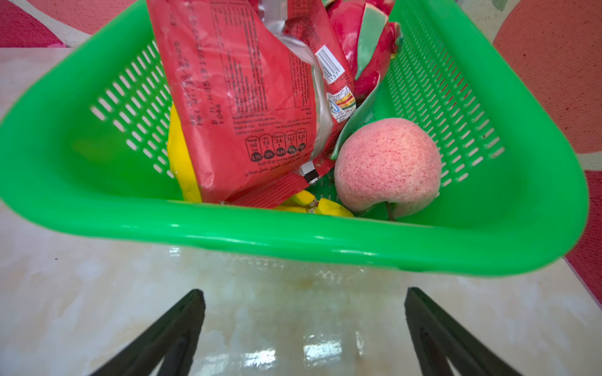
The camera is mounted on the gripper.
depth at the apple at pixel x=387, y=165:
126 millimetres
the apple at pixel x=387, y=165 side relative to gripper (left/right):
right
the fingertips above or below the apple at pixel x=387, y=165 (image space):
below
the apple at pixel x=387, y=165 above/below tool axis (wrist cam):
up 41 millimetres
